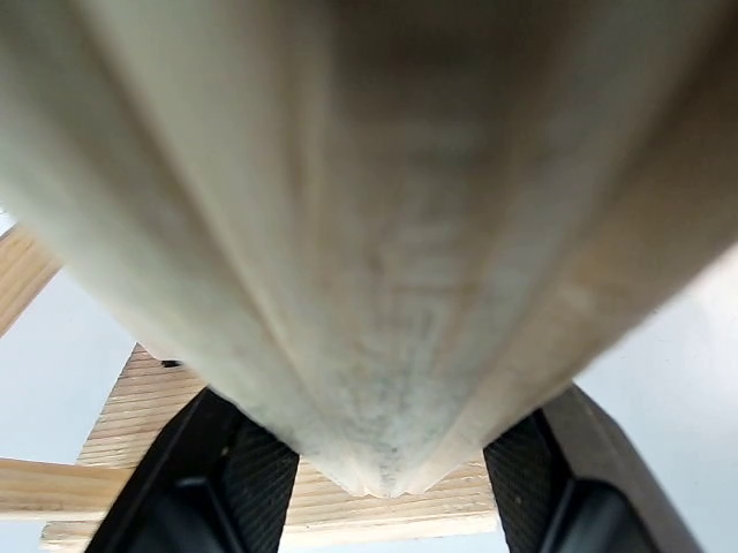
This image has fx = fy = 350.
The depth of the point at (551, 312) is 4.8 centimetres.
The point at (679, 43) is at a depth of 4.1 centimetres.
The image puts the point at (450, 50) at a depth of 4.0 centimetres.
